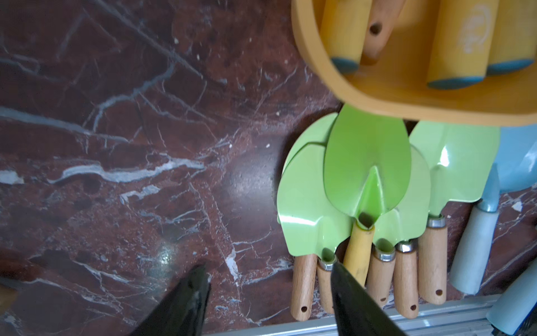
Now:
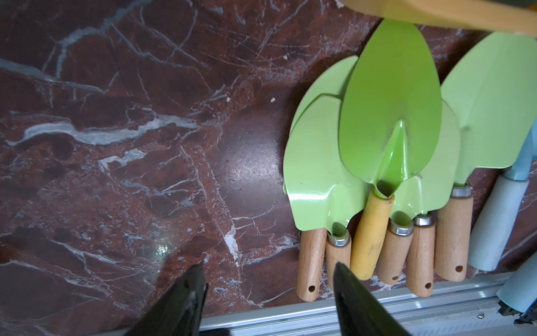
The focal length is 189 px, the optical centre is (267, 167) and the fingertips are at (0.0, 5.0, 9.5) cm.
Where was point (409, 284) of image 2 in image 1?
[396, 305]
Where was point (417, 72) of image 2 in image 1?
[386, 128]
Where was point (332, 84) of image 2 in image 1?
[318, 134]
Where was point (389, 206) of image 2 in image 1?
[370, 236]
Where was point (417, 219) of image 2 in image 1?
[399, 245]
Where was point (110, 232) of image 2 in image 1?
[125, 255]
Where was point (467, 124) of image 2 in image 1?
[436, 165]
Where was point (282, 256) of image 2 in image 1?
[278, 277]
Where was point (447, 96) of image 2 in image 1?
[416, 143]
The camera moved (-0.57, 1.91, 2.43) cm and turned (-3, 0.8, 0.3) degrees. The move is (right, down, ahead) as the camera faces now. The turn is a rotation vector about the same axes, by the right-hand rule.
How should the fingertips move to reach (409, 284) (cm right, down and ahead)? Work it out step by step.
Same point in image 1: (396, 305)
Lens distortion: small
Corrected for the turn = (396, 305) rotated by (3, -0.8, -0.3) degrees = (388, 289)
Parallax in x = 388 - 409 = -21 px
Pixels from centre = 388 - 267 = 121 px
Depth = (focal length × move right - pixels from centre × move ahead) / parallax = (189 × (-0.57) - 121 × 2.43) / (-21) = (-107.73 - 294.03) / (-21) = -401.76 / (-21) = 19.1 cm
Right of the camera ≈ 14.4 cm
Down from the camera ≈ 11.1 cm
Offset = (right, down, depth) - fingertips = (14.4, 11.1, 19.1) - (0.0, 5.0, 9.5) = (14.4, 6.1, 9.6) cm
Between the fingers? no
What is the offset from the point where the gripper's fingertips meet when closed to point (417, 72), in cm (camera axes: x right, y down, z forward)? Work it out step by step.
Same point in image 1: (386, 128)
Lens distortion: small
Corrected for the turn = (386, 128) rotated by (3, -0.8, -0.3) degrees = (384, 117)
Parallax in y = 117 - 72 = 45 px
Pixels from centre = 117 - 167 = -50 px
Depth = (focal length × move down - pixels from centre × move ahead) / parallax = (189 × 1.91 - (-50) × 2.43) / 45 = (360.99 - (-121.5)) / 45 = 482.49 / 45 = 10.7 cm
Right of the camera ≈ 8.6 cm
Down from the camera ≈ -5.0 cm
Offset = (right, down, depth) - fingertips = (8.6, -5.0, 10.7) - (0.0, 5.0, 9.5) = (8.6, -10.0, 1.2) cm
Between the fingers? no
